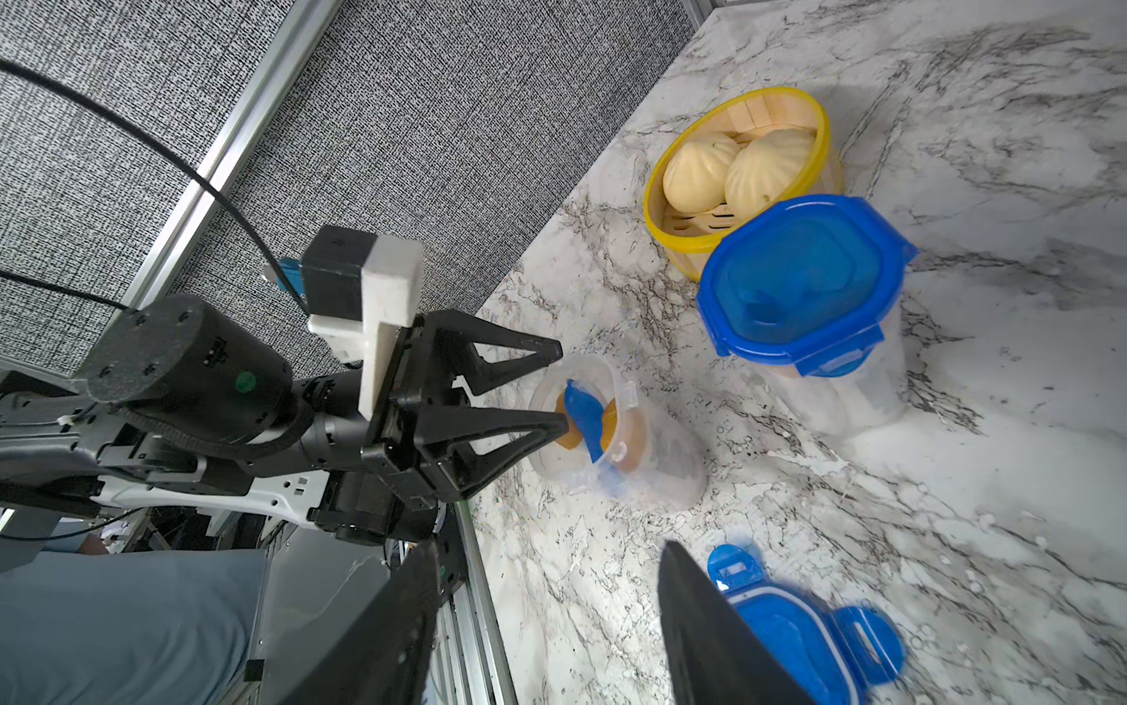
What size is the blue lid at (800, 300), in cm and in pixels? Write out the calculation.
Actual span: about 8.3 cm
Opposite edges: (785, 364), (826, 195)
Apparent span = sqrt((826 - 785)^2 + (364 - 195)^2) = 174 px
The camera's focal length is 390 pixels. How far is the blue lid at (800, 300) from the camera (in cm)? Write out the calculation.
Distance = focal length * actual span / apparent span = 390 * 8.3 / 174 = 18.6 cm
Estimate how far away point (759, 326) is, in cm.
19.0
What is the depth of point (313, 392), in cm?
24.9
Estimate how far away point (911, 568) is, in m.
0.22
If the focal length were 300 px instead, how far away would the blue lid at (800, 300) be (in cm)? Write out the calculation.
Distance = focal length * actual span / apparent span = 300 * 8.3 / 174 = 14.3 cm
